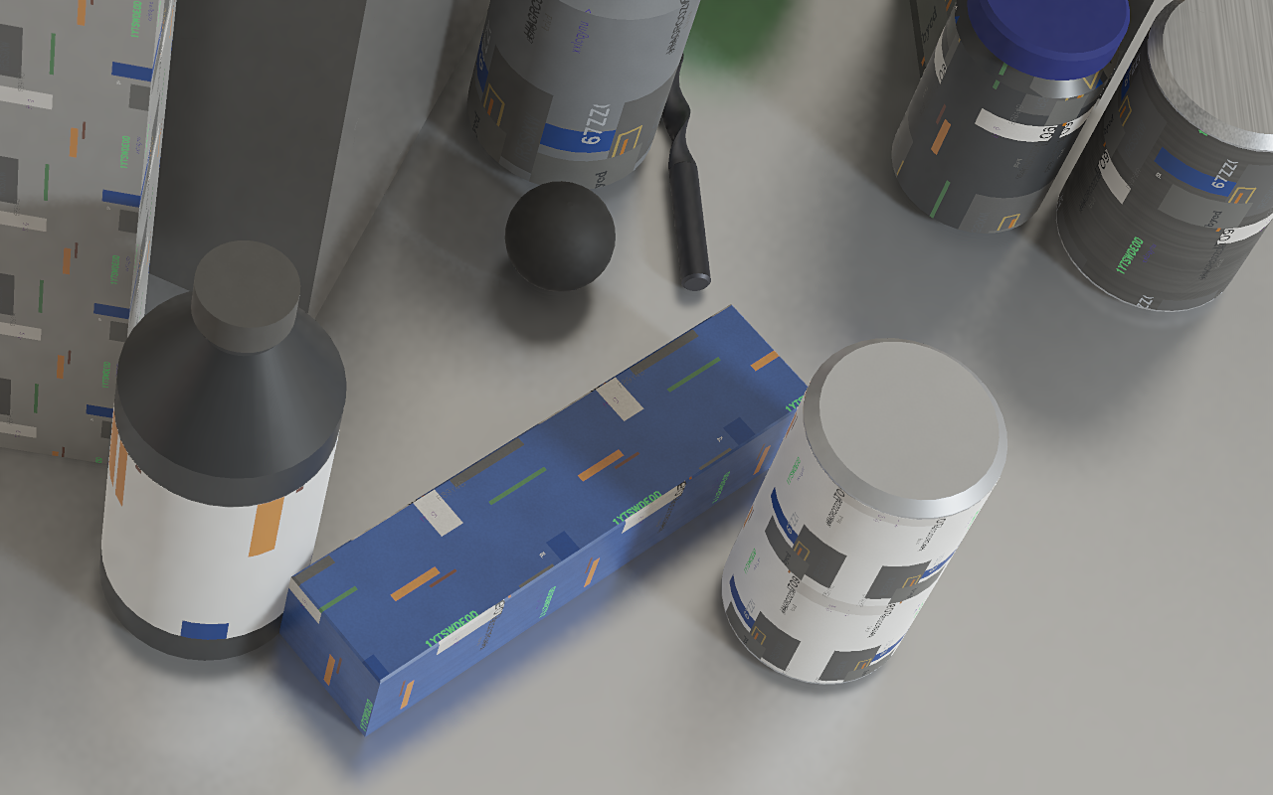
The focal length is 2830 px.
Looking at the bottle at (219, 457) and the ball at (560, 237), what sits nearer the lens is the bottle.
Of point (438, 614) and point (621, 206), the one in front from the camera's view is point (438, 614).
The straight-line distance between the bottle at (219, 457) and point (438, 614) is 4.4 in.
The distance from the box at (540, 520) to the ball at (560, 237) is 4.7 in.
